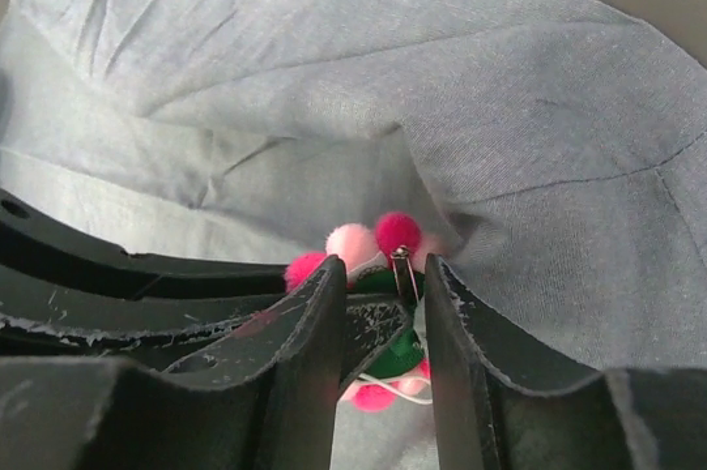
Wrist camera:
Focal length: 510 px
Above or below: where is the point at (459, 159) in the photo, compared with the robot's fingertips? above
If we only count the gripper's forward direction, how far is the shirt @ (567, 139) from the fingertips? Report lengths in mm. 30 millimeters
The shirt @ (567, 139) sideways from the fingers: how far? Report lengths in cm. 5.5 centimeters to the right
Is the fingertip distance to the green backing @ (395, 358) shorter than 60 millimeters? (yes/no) yes
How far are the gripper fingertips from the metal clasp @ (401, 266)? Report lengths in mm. 9 millimeters
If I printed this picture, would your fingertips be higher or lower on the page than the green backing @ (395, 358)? higher
